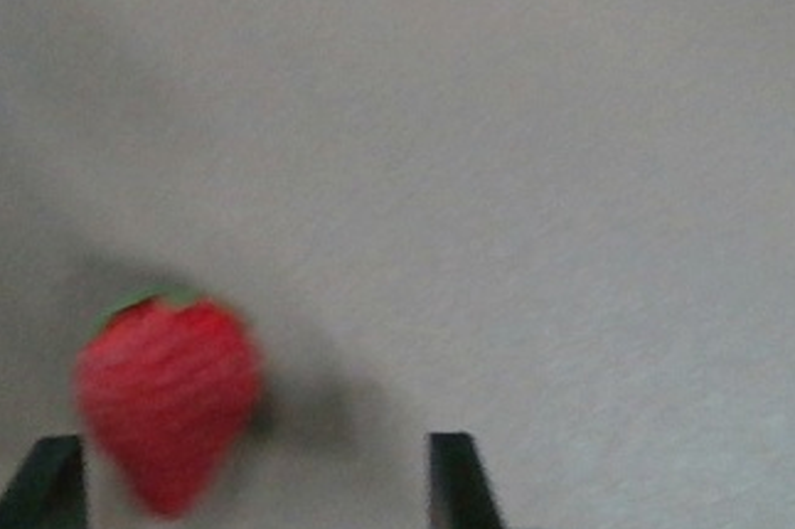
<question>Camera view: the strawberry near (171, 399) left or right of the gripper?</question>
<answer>left</answer>
